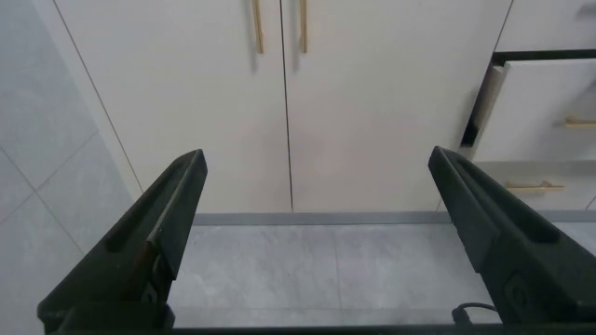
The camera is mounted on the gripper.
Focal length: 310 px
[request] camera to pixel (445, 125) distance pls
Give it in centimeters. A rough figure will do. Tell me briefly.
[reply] In camera coordinates, pixel (445, 125) has a depth of 70 centimeters.
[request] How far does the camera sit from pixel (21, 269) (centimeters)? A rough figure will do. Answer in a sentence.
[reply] Seen from the camera, pixel (21, 269) lies at a depth of 48 centimeters.
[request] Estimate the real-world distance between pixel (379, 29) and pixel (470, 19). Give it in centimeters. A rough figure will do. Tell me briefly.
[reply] The distance of pixel (379, 29) from pixel (470, 19) is about 17 centimeters.
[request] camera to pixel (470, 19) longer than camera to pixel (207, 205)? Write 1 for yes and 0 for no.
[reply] 0
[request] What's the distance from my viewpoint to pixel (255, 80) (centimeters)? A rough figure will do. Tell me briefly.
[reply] Measured from the camera, pixel (255, 80) is 62 centimeters away.
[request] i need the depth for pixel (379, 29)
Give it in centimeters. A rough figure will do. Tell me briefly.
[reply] Pixel (379, 29) appears at a camera distance of 56 centimeters.
